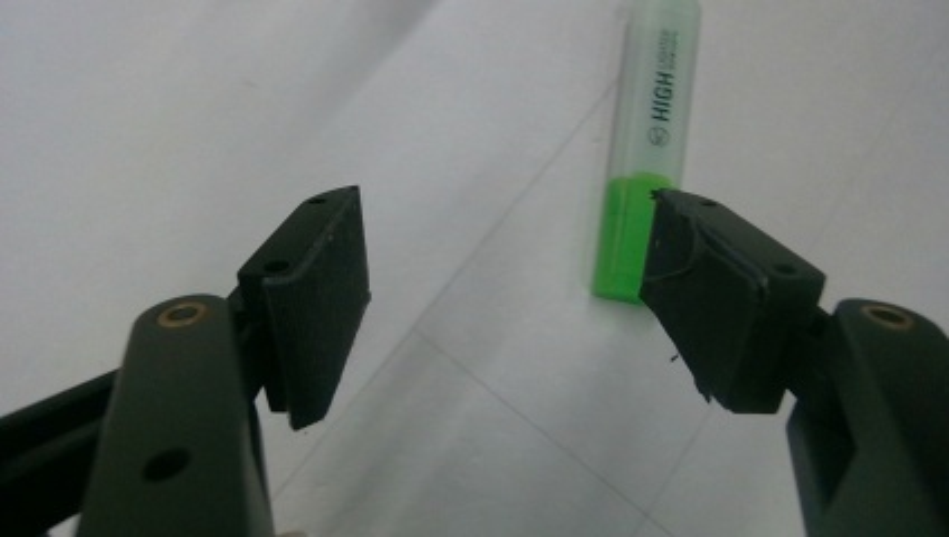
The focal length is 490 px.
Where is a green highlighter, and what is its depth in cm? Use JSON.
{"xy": [654, 97], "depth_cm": 16.9}
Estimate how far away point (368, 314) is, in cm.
16.0
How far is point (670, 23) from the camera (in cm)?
18.5
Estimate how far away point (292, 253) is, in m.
0.082
